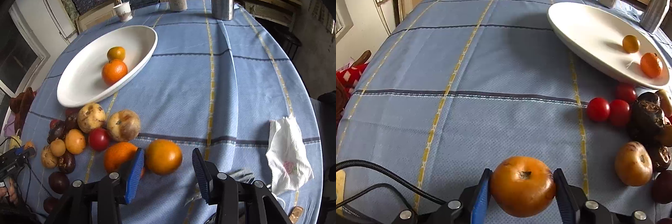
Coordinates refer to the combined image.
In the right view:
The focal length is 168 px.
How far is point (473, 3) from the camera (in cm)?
30.9
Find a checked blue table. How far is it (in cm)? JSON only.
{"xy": [469, 88], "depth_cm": 18.6}
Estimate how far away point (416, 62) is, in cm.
19.9
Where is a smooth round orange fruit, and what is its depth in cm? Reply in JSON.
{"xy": [522, 186], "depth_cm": 9.9}
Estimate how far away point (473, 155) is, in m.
0.151
